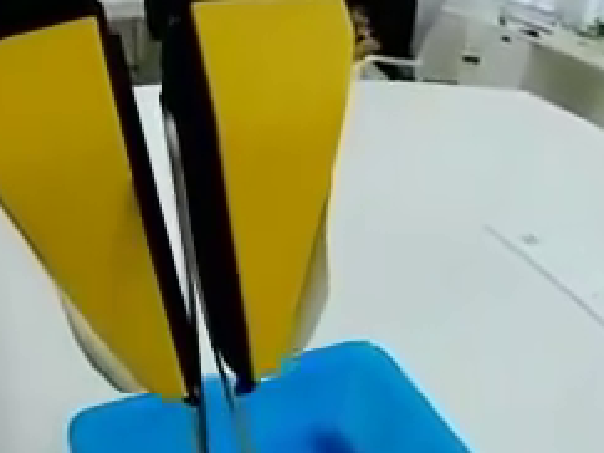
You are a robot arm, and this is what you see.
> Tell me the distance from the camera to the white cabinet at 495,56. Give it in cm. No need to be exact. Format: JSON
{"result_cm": 276}
